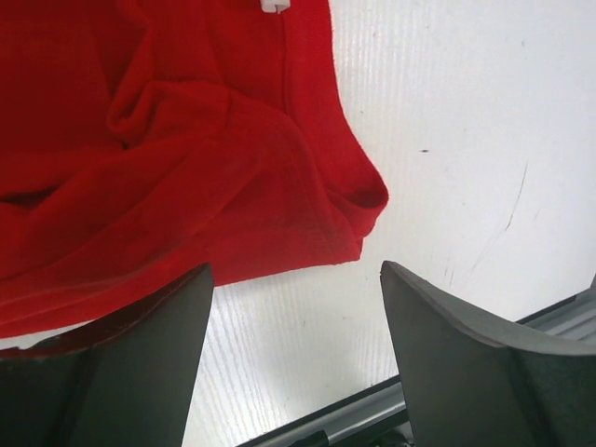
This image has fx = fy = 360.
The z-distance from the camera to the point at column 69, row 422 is 6.2 cm.
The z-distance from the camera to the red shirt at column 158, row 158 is 12.7 cm.
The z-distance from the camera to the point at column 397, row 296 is 12.8 cm.
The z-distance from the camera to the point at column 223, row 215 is 15.4 cm.
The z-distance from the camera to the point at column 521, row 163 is 23.3 cm.
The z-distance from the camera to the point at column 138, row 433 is 8.3 cm.
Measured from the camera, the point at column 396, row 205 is 20.6 cm away.
